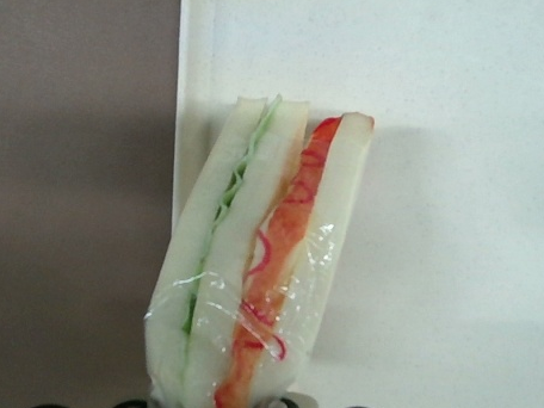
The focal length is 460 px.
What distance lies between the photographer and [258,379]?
10.6 centimetres

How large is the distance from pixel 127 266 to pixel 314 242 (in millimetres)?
134

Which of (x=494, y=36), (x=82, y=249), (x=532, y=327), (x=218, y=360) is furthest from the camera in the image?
(x=82, y=249)

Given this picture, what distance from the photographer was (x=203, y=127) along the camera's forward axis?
0.203 meters

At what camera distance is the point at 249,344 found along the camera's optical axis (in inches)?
4.18

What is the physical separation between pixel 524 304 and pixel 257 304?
0.489 feet

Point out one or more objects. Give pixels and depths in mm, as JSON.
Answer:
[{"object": "sandwich", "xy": [257, 296], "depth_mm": 110}, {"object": "tray", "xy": [494, 116], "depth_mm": 185}]

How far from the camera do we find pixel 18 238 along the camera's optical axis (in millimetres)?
231

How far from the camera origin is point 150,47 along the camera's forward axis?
20.1cm

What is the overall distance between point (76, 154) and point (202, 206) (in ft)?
0.377

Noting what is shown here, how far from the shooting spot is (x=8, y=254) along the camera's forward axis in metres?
0.234

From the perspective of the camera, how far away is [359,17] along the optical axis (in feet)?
0.605

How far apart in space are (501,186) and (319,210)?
10.4 centimetres

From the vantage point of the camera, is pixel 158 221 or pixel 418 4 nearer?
pixel 418 4

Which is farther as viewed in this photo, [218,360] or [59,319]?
[59,319]

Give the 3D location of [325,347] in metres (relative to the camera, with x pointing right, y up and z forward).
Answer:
(0.026, -0.069, 0.219)

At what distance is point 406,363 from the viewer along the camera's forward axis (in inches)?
8.47

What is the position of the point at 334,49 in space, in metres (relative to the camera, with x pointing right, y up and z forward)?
(0.025, 0.062, 0.188)
